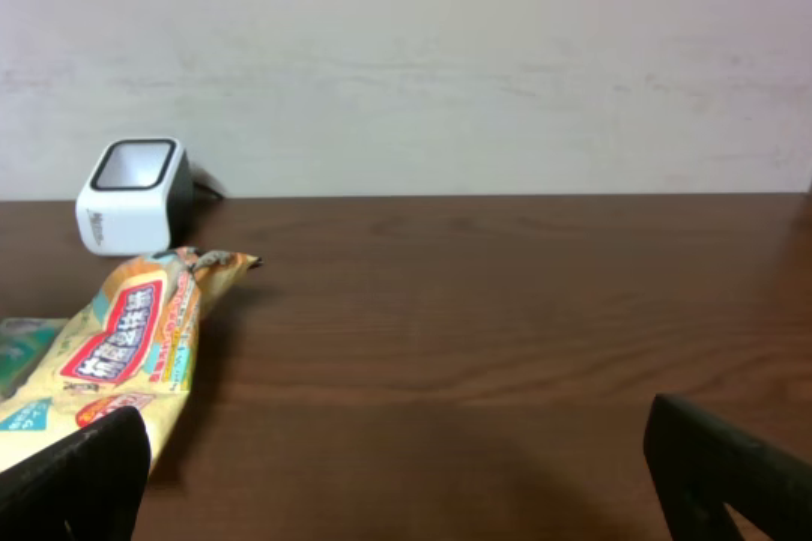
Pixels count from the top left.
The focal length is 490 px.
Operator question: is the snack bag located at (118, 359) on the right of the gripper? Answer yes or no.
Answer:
No
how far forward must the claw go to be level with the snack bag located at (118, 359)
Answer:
18.2 cm more.
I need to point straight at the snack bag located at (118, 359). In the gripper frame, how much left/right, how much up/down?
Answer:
Move the gripper 17.1 cm left and 10.9 cm down.
